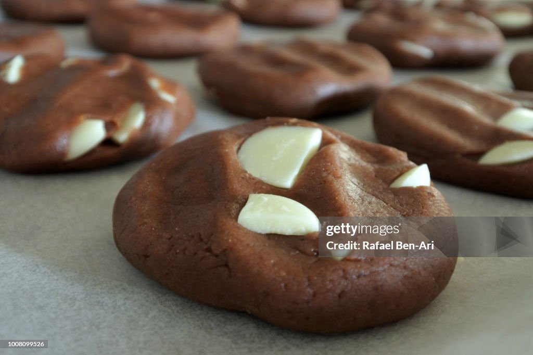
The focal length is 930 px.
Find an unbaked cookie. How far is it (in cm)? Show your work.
Pixel: (273, 225)
Edge pixels: (115, 201), (454, 260)
Size in pixels = sqrt((454 - 115)**2 + (260 - 201)**2) = 344 px
True size ~ 6.5 cm
Distance = focal length * true size / size in pixels = 930 * 6.5 / 344 = 17.6 cm
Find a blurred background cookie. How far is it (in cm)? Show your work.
Pixel: (295, 77)
Edge pixels: (201, 79), (390, 75)
Size in pixels = sqrt((390 - 201)**2 + (79 - 75)**2) = 189 px
True size ~ 5.3 cm
Distance = focal length * true size / size in pixels = 930 * 5.3 / 189 = 26.1 cm
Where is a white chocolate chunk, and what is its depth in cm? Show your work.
Pixel: (280, 153)
Edge pixels: (242, 166), (321, 138)
Size in pixels = sqrt((321 - 242)**2 + (166 - 138)**2) = 84 px
True size ~ 1.7 cm
Distance = focal length * true size / size in pixels = 930 * 1.7 / 84 = 18.8 cm
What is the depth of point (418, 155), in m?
0.23
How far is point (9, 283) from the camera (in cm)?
18.0
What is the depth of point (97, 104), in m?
0.23
